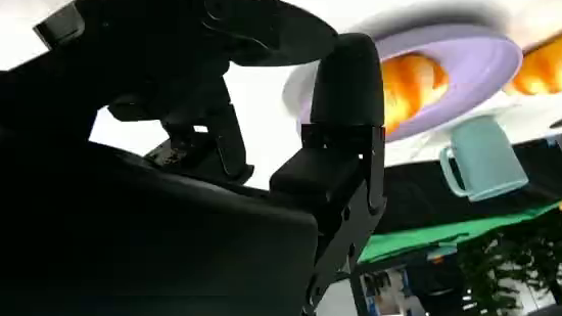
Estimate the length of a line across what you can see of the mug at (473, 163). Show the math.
True span ≈ 9.4 cm
Edge pixels: (446, 177), (511, 145)
Apparent span = √((511 - 446)² + (177 - 145)²) = 72 px
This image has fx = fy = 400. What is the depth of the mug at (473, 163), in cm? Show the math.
Depth = focal length × true span / apparent span = 400 × 9.4 / 72 = 52.2 cm
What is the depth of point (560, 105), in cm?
57.7
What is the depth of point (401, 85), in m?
0.291
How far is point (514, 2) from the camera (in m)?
0.291
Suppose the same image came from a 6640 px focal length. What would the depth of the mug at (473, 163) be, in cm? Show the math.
Depth = focal length × true span / apparent span = 6640 × 9.4 / 72 = 866.9 cm
